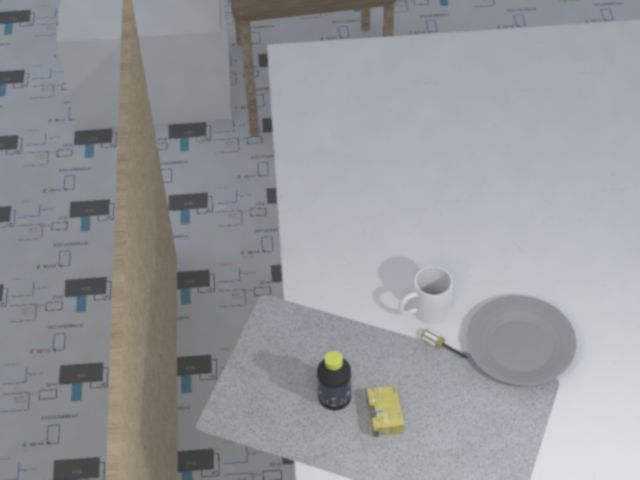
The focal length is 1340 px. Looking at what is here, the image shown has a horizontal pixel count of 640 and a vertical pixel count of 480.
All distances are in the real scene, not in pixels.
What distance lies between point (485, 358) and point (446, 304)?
4.76 inches

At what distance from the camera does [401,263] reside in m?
2.57

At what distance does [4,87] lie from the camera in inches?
155.74

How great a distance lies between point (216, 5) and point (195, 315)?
86.0cm

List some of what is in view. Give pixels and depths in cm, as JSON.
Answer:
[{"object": "bottle", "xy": [334, 382], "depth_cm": 229.9}, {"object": "screwdriver", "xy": [438, 341], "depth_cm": 242.8}]

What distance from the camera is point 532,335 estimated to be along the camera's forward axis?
96.51 inches

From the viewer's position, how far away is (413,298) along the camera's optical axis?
8.257 ft

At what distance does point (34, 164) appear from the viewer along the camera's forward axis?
375.9 cm

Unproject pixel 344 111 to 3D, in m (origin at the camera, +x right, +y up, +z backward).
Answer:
(0.052, 0.271, -2.829)

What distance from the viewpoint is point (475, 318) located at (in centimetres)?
245.7

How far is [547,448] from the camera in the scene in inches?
90.87

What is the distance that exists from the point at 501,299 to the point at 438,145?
0.42 m

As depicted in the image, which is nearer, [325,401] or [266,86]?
[325,401]

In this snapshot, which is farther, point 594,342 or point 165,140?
point 165,140

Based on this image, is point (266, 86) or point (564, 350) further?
point (266, 86)

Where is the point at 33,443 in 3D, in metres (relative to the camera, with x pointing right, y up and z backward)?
(-0.681, -0.484, -3.192)

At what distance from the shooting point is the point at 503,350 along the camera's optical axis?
2432 mm

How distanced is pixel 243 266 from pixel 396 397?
123.2 centimetres
